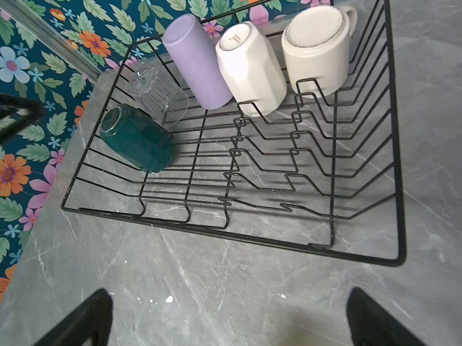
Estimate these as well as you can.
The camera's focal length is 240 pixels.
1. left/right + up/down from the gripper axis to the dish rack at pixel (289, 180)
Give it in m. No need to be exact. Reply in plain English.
The sideways and vertical offset from the gripper's axis to the dish rack at pixel (289, 180) is 0.10 meters to the right and 0.08 meters down.
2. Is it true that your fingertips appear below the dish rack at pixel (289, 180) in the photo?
Yes.
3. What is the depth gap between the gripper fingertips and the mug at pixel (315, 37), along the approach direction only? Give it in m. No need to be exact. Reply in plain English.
The approach depth from the fingertips to the mug at pixel (315, 37) is about 0.26 meters.
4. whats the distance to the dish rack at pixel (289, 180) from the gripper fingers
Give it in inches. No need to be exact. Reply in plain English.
Distance from the claw tips to the dish rack at pixel (289, 180) is estimated at 11 inches.
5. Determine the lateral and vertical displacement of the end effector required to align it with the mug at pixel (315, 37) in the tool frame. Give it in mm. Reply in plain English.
In the gripper's own frame, pointing the fingers straight at the mug at pixel (315, 37) calls for a shift of 111 millimeters to the right and 90 millimeters up.
